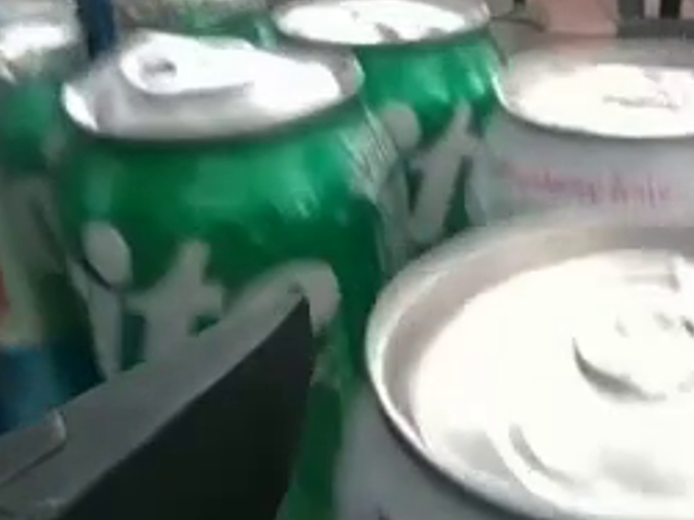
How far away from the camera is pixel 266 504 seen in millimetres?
100

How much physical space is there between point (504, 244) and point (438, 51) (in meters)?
0.121

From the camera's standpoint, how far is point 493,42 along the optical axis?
0.751 feet

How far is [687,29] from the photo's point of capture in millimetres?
2538

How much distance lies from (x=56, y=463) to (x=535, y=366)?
4.1 centimetres

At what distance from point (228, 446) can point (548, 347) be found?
0.105 feet

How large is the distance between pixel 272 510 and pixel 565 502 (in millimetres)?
40

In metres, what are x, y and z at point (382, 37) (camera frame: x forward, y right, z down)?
(0.216, 0.009, -0.053)

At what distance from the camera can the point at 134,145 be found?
16.4 centimetres

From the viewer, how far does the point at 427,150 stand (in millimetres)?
215

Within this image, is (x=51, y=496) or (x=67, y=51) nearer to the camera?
(x=51, y=496)

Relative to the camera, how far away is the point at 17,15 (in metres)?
0.217

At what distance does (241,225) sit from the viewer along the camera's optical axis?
0.530ft

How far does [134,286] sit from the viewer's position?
0.169m

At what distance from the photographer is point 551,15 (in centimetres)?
449.7

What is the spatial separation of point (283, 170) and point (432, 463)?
3.74 inches

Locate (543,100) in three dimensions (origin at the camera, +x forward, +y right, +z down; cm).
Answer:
(16.1, 3.6, -2.9)

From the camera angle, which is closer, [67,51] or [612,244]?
[612,244]

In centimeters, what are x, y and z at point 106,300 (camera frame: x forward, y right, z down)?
(17.6, -4.1, 0.7)

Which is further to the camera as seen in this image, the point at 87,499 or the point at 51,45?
the point at 51,45

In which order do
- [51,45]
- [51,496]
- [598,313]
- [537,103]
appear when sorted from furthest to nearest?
1. [51,45]
2. [537,103]
3. [598,313]
4. [51,496]

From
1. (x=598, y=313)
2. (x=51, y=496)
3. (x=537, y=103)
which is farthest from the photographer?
(x=537, y=103)

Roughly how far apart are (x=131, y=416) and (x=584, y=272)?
0.049m
